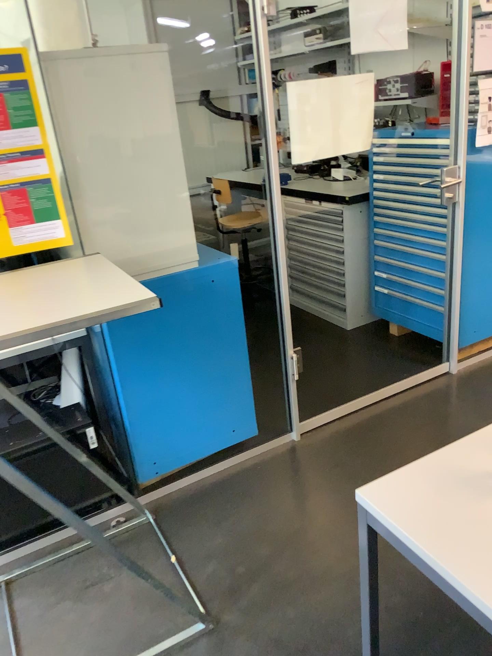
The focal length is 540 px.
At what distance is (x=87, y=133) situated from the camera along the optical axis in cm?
181

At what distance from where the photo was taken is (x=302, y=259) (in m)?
3.86

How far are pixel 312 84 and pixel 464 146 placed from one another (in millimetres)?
906

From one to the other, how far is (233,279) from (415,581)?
1283 millimetres

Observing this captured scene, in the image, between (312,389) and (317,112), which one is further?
(312,389)

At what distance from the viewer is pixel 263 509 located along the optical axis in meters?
2.15

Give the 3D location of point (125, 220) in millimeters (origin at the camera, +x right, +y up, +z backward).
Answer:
(-430, 362, -1961)

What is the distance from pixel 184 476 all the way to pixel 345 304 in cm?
181

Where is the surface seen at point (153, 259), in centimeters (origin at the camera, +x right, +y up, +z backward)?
(-34, 23, -205)

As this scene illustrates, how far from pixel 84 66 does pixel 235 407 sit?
4.82ft

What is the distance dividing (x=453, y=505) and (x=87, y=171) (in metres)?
1.50

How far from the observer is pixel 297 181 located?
371cm

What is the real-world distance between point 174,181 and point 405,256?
5.66 feet

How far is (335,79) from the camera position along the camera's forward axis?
215 cm

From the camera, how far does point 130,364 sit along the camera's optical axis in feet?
6.99

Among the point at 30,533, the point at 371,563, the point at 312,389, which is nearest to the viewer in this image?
the point at 371,563

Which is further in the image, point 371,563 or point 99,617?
point 99,617

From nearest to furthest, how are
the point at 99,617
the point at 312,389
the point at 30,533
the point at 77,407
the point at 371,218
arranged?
the point at 99,617, the point at 30,533, the point at 77,407, the point at 312,389, the point at 371,218

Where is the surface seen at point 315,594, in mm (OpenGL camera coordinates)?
(227, -884, -1759)

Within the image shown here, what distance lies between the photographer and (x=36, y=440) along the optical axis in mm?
2213

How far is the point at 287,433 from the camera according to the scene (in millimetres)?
2594

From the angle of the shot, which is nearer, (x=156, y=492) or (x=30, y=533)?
(x=30, y=533)

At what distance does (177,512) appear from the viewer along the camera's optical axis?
2178mm
